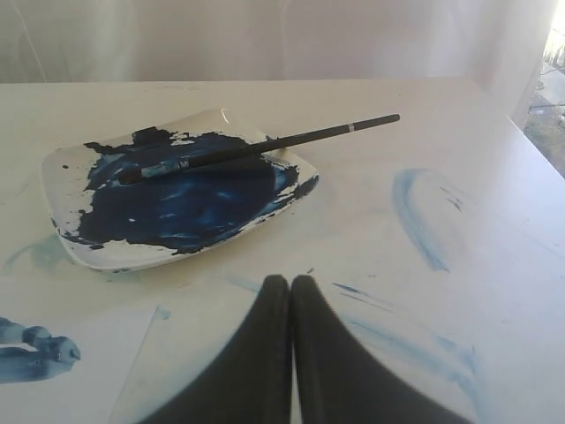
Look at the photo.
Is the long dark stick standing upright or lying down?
Lying down, across the dish
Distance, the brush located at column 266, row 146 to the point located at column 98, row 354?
26.8 centimeters
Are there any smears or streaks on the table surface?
Yes, there are bluish streaks on the table.
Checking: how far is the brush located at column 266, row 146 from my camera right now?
48.2 centimeters
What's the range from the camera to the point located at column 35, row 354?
29.8 centimeters
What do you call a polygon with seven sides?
A heptagon
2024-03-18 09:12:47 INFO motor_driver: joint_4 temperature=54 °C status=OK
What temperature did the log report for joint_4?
The log reported 54 °C for joint_4.
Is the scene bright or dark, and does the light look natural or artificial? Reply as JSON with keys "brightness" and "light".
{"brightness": "bright", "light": "natural"}
